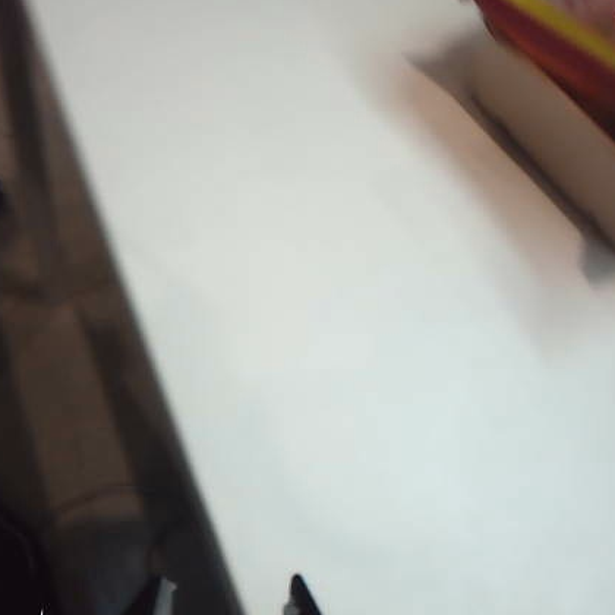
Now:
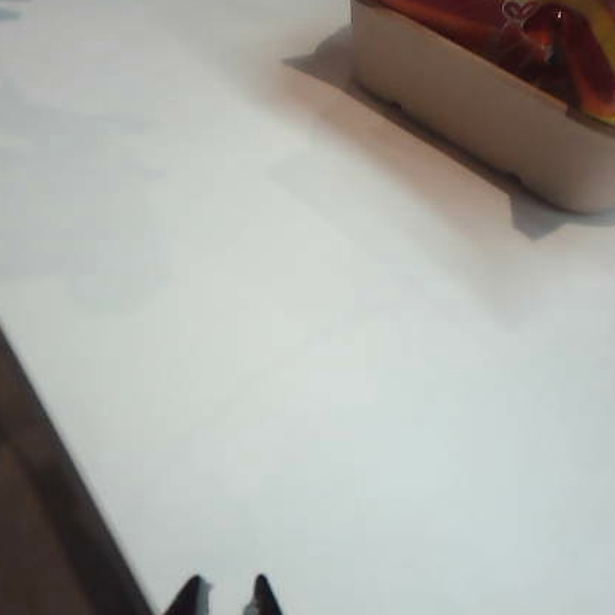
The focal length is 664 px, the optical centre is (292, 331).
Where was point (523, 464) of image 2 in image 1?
[531, 491]
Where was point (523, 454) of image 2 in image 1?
[534, 483]
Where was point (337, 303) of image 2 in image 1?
[412, 323]
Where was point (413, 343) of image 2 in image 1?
[467, 370]
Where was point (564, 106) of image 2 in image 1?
out of view
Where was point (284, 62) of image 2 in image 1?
[407, 57]
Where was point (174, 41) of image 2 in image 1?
[311, 19]
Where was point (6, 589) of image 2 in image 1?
[57, 430]
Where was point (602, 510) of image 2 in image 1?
[584, 539]
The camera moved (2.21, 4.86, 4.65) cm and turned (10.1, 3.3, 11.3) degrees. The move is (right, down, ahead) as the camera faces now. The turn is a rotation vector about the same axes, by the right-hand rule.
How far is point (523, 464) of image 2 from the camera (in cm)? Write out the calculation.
Same point in image 1: (531, 491)
Lens distortion: small
With the camera's turn undone = (531, 491) rotated by (-10.1, -3.3, -11.3) degrees = (539, 567)
Disparity in y = 567 - 464 = 103 px
Pixels from centre = 567 - 331 = 236 px
Depth = (focal length * move down - pixels from centre * move ahead) / disparity = (664 * 4.86 - 236 * 4.65) / 103 = (3227.04 - 1097.4) / 103 = 2129.64 / 103 = 20.7 cm
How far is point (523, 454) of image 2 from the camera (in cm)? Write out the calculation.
Same point in image 1: (534, 483)
Lens distortion: small
With the camera's turn undone = (534, 483) rotated by (-10.1, -3.3, -11.3) degrees = (540, 558)
Disparity in y = 558 - 454 = 104 px
Pixels from centre = 558 - 331 = 227 px
Depth = (focal length * move down - pixels from centre * move ahead) / disparity = (664 * 4.86 - 227 * 4.65) / 104 = (3227.04 - 1055.55) / 104 = 2171.49 / 104 = 20.9 cm
